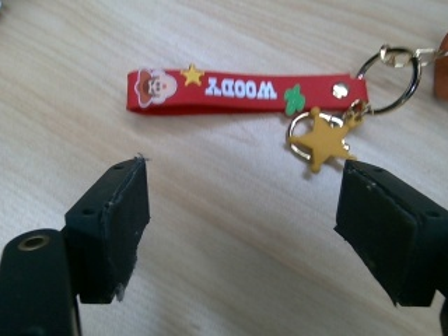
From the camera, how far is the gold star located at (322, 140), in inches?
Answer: 5.3in
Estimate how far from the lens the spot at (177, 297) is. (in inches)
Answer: 4.7in
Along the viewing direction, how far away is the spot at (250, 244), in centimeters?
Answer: 12.6cm
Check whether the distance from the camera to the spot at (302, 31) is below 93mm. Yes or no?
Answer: no
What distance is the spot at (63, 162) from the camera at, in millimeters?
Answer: 132mm
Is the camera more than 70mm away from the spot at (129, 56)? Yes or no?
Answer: yes
